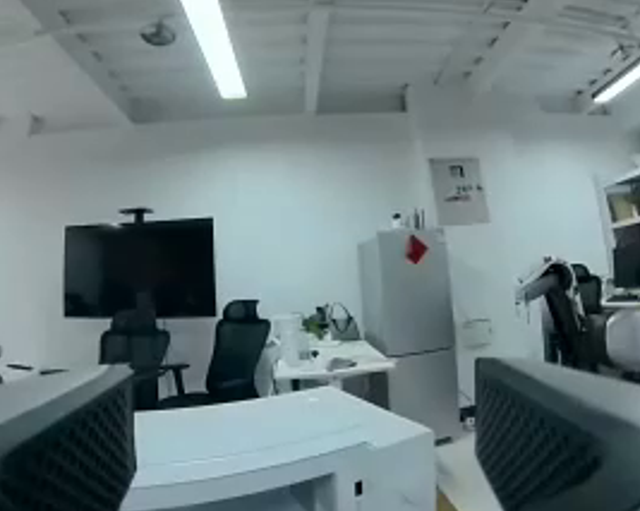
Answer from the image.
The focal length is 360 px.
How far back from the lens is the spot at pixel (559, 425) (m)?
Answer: 0.060 metres
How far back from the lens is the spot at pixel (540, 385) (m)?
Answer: 0.070 metres
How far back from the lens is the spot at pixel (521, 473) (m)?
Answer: 0.071 metres
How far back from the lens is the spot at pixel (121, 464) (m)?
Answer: 0.076 metres
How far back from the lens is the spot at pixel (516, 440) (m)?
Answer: 0.074 metres
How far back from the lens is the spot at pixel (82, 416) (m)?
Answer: 0.062 metres
